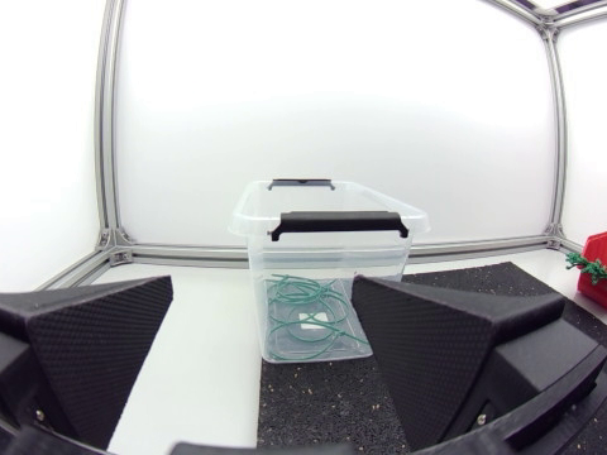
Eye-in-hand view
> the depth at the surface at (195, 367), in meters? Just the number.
0.29
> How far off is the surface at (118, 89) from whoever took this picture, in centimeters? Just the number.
50
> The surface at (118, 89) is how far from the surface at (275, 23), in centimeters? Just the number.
39
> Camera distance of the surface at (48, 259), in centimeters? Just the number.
36
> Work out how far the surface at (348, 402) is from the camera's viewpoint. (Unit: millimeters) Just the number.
248
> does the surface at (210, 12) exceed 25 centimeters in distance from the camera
Yes.
